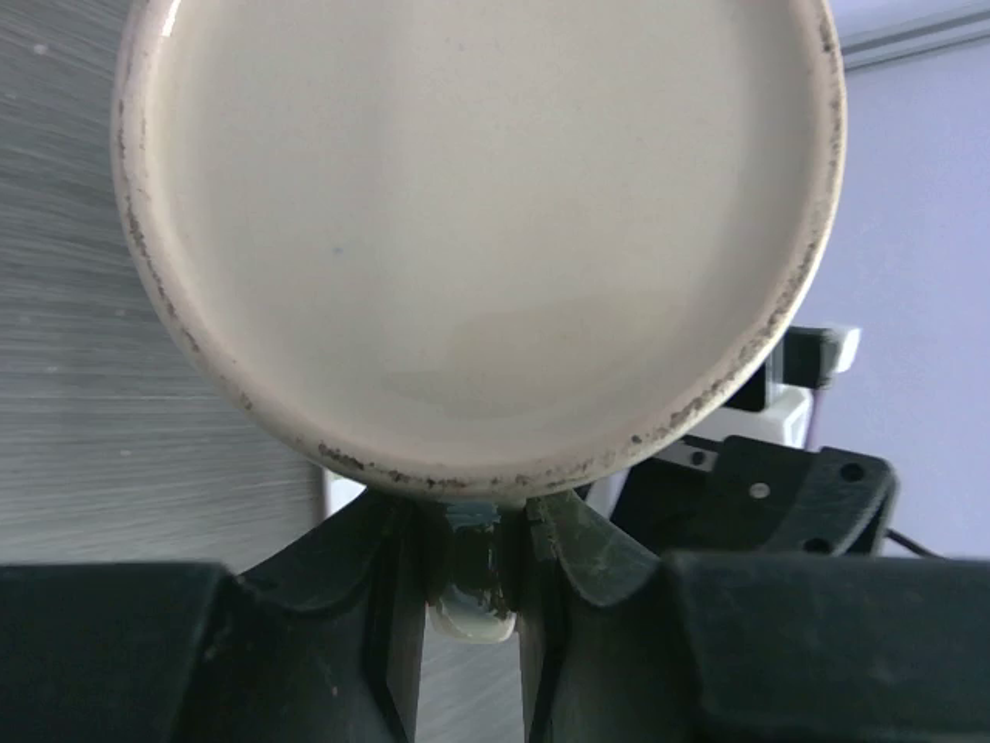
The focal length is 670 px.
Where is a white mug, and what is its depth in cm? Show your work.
Position in the image: (477, 205)
Edge pixels: (132, 250), (822, 250)
Span in pixels = 822 - 132 = 690 px
Actual span ≈ 9.7 cm
Distance = focal length * actual span / span in pixels = 670 * 9.7 / 690 = 9.4 cm
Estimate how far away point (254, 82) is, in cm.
10.0
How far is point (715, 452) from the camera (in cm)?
25.4
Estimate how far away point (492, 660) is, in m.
0.59
